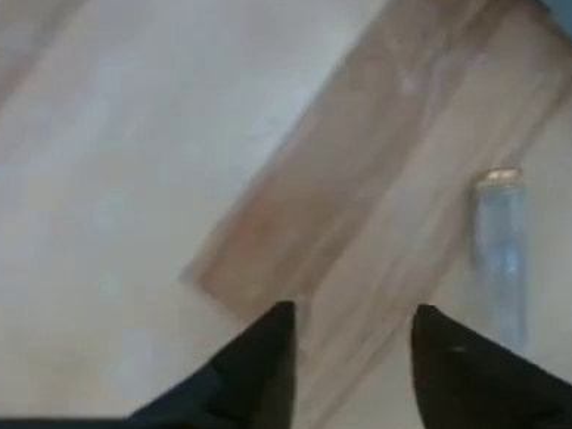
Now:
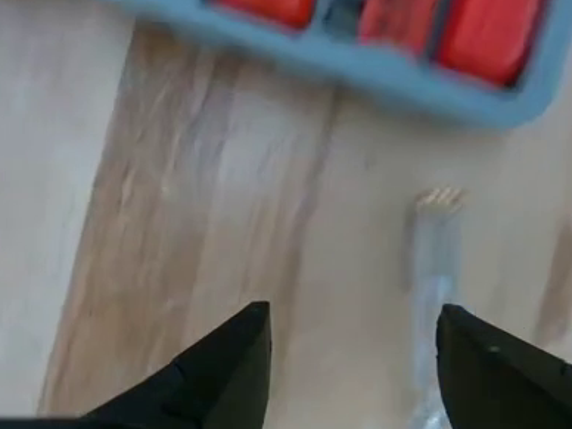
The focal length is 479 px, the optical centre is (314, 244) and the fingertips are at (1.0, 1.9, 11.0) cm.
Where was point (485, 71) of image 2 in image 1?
out of view
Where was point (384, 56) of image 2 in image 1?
out of view
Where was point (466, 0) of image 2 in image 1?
out of view
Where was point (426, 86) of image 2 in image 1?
out of view
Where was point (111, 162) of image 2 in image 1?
[366, 48]
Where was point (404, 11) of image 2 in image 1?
out of view
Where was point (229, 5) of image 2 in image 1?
out of view
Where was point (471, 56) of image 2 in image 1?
out of view
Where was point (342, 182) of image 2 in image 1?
[554, 149]
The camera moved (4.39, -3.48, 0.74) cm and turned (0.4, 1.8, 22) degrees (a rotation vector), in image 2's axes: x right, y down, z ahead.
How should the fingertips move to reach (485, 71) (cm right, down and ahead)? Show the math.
In image 1: out of view, so can't triangulate
Depth ≈ 11.7 cm
Right of the camera = (x - centre x) · depth / focal length = (485 - 314) · 11.7 / 479 = 4.2 cm
Down from the camera = (y - centre y) · depth / focal length = (71 - 244) · 11.7 / 479 = -4.2 cm
Offset = (right, down, depth) - fingertips = (4.2, -4.2, 11.7) - (1.0, 1.9, 11.0) = (3.2, -6.1, 0.7) cm
Would the fingertips close on that exact spot? no
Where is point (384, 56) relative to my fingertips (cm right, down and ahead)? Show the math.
In image 1: out of view, so can't triangulate
Depth ≈ 11.3 cm
Right of the camera = (x - centre x) · depth / focal length = (384 - 314) · 11.3 / 479 = 1.7 cm
Down from the camera = (y - centre y) · depth / focal length = (56 - 244) · 11.3 / 479 = -4.4 cm
Offset = (right, down, depth) - fingertips = (1.7, -4.4, 11.3) - (1.0, 1.9, 11.0) = (0.7, -6.3, 0.3) cm
Would the fingertips close on that exact spot? no
